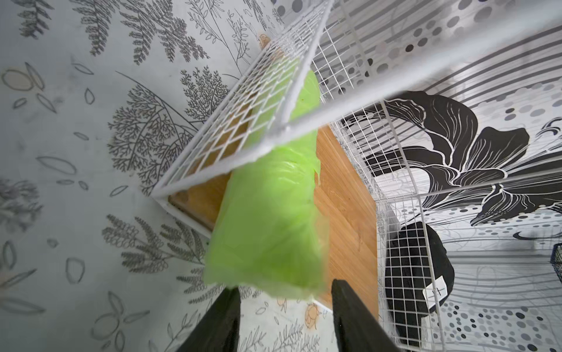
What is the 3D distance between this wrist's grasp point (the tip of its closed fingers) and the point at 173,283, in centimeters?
5.6

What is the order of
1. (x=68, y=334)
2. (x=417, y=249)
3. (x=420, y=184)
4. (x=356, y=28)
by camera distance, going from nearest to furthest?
(x=68, y=334), (x=356, y=28), (x=417, y=249), (x=420, y=184)

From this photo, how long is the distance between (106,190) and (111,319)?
0.163ft

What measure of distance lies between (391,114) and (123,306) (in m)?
0.398

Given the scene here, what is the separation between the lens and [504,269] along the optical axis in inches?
24.24

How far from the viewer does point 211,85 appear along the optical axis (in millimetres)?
147

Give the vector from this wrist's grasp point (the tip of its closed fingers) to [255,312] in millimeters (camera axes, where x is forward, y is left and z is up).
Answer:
(36, 19, -34)

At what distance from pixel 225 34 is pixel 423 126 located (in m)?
0.350

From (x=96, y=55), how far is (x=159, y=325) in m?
0.125

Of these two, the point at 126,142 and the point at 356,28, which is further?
the point at 356,28

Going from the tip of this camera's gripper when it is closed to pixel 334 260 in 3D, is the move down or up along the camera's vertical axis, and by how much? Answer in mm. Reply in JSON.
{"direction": "down", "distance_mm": 31}

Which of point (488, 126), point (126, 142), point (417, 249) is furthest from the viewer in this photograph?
point (417, 249)

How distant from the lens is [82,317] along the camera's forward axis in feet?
0.245

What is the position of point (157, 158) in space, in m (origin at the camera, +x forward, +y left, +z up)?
(0.107, 0.069, 0.009)

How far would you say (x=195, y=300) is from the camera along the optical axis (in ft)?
0.344

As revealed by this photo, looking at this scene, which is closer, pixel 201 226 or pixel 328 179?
pixel 201 226

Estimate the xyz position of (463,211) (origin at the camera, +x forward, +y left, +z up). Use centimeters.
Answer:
(50.7, -45.9, -8.1)

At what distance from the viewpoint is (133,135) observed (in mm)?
101

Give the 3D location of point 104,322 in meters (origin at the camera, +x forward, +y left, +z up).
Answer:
(0.079, 0.072, -0.054)

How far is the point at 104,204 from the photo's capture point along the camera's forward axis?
86mm

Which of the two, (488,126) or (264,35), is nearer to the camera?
(264,35)

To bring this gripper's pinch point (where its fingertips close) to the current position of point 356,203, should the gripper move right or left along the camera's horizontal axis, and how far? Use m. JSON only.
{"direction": "right", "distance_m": 0.105}

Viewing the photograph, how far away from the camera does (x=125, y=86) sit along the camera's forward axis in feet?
0.338

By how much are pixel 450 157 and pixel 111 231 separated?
0.507 m

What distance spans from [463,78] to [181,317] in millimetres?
415

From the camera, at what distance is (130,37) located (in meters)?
0.111

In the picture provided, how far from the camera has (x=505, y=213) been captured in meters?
0.485
